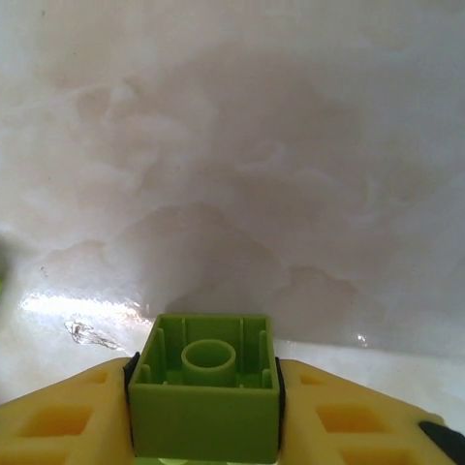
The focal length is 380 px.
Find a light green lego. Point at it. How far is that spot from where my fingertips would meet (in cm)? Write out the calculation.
Where the fingertips would meet: at (206, 380), depth ~ 9.3 cm
Light green lego: at (203, 387), depth ~ 8.0 cm
Forward = object depth - fingertip depth = 8.0 - 9.3 = -1.3 cm
Right of the fingertips ~ -0.1 cm
Down from the fingertips ~ -0.3 cm
Distance = sqrt(forward**2 + right**2 + down**2) = sqrt((-1.3)**2 + (-0.1)**2 + (-0.3)**2) = 1.3 cm
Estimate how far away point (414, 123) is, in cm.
8.7
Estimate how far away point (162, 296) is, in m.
0.109
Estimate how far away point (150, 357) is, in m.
0.092
